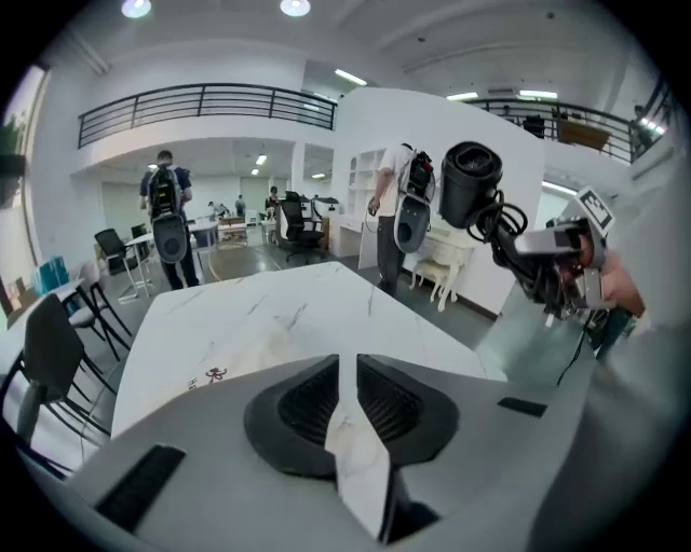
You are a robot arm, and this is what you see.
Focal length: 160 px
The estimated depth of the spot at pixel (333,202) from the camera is 130.4 inches.
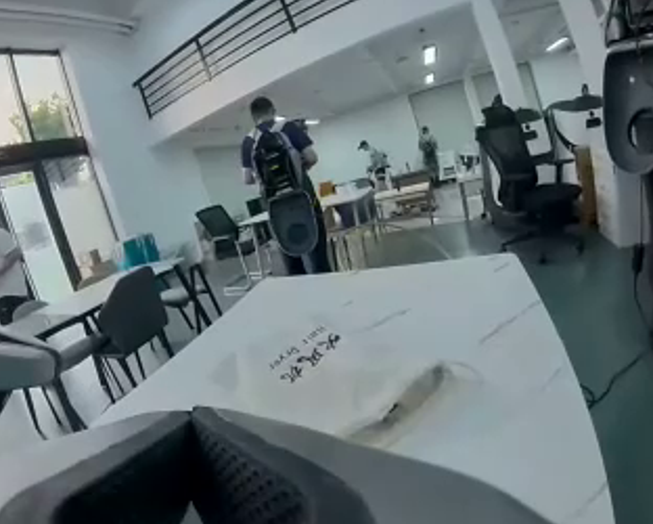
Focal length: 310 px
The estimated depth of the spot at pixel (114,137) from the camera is 163.0 inches.
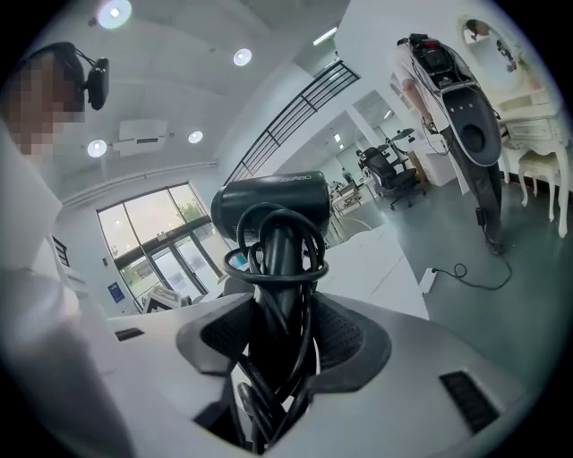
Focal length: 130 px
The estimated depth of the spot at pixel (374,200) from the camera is 121.5 inches.
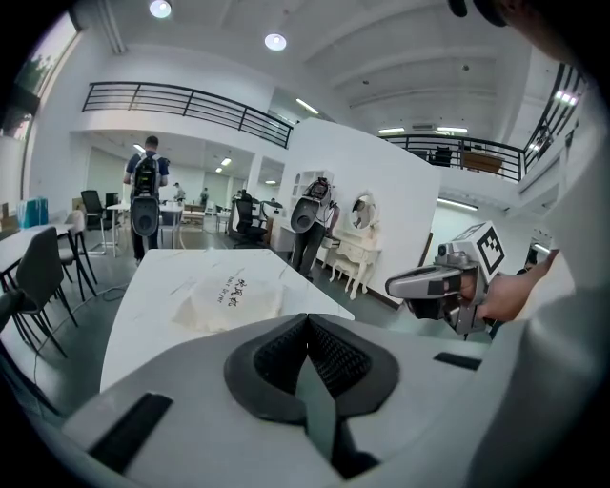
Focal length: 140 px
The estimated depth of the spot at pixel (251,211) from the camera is 120.6 inches.
